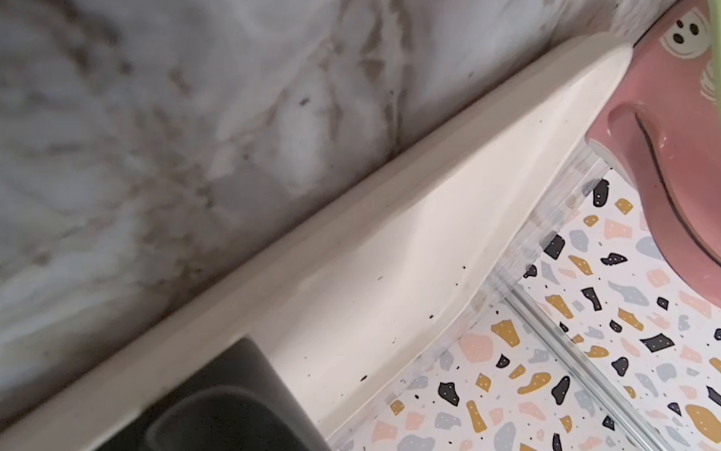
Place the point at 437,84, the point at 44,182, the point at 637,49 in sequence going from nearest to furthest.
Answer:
the point at 44,182 → the point at 437,84 → the point at 637,49

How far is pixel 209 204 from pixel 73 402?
0.041 metres

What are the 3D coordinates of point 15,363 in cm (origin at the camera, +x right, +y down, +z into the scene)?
(-5.6, 2.1, 8.6)

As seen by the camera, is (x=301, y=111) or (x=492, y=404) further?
(x=492, y=404)

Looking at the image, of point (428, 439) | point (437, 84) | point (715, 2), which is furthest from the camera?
point (428, 439)

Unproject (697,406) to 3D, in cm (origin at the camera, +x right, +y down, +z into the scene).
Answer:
(49.1, 24.7, 70.8)

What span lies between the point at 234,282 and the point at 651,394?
0.867m

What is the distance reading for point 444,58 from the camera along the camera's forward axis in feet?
0.376

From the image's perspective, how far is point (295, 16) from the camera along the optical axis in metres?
0.075

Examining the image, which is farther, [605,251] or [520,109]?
[605,251]

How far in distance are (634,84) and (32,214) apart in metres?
0.235

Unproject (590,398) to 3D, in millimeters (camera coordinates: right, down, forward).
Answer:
(404, 285, 862)

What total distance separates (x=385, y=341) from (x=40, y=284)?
0.240 meters

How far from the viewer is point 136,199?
7.9 centimetres

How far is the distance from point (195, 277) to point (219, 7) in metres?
0.056

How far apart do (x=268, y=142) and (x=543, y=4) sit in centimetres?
8.3

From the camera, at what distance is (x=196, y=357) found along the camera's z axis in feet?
0.315

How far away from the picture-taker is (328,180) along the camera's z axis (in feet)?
0.383

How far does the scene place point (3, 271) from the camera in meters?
0.071

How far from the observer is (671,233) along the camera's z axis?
0.647ft

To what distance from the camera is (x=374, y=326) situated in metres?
0.253

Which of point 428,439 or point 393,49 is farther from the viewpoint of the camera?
point 428,439

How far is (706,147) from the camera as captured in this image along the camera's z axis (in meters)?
0.210
